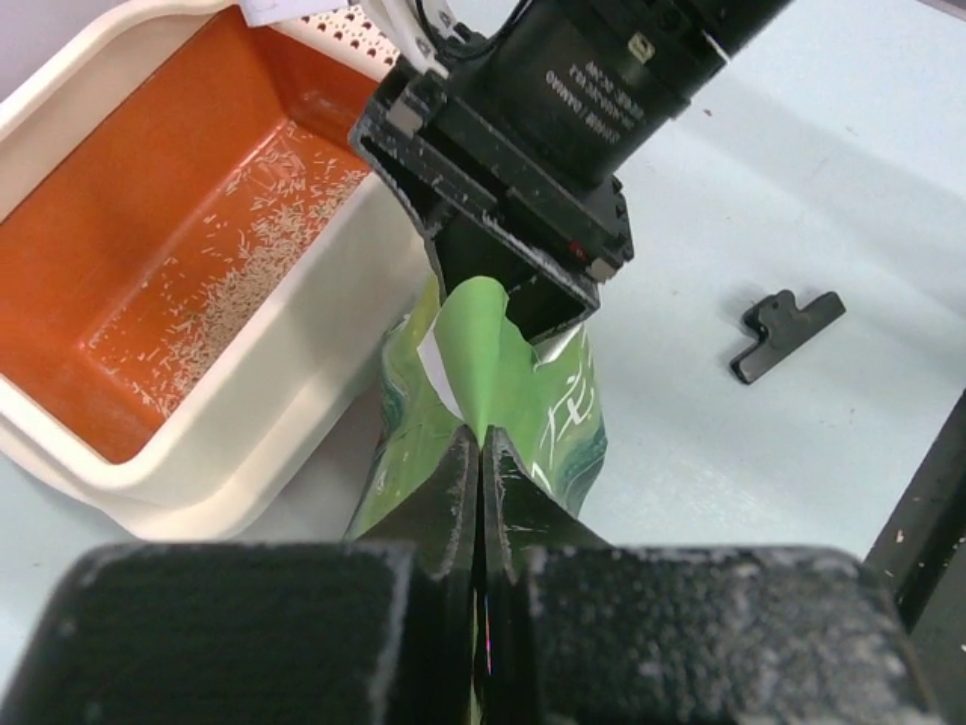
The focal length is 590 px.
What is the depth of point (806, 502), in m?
0.41
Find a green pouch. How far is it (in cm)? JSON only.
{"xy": [461, 366], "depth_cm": 15.0}
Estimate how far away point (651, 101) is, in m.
0.17
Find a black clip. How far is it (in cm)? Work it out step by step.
Position in the image: (782, 328)
Endpoints: (762, 301), (797, 348)
Size in pixels = sqrt((797 - 762)**2 + (348 - 301)**2) = 59 px
Physical size ~ 4.4 cm
Depth = focal length * physical size / size in pixels = 590 * 4.4 / 59 = 44.0 cm
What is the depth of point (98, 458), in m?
0.28
